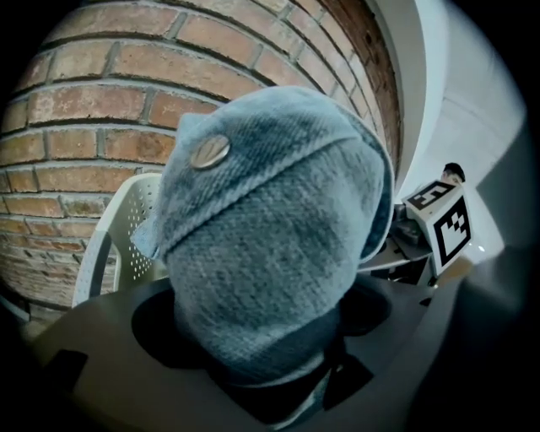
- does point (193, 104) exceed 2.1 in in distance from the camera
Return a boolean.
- true
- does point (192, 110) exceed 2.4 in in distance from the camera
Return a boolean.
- true
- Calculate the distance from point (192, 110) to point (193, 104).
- Close to 0.8 cm.
